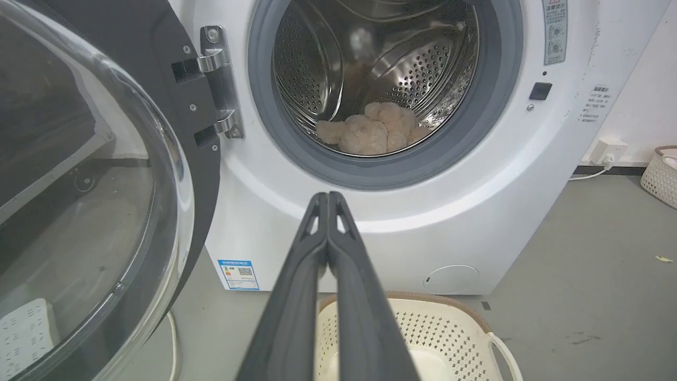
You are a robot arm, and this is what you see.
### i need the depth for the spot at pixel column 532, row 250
~72 cm

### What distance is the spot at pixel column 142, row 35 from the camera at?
~22 cm

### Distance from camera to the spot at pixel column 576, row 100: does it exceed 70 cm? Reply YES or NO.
NO

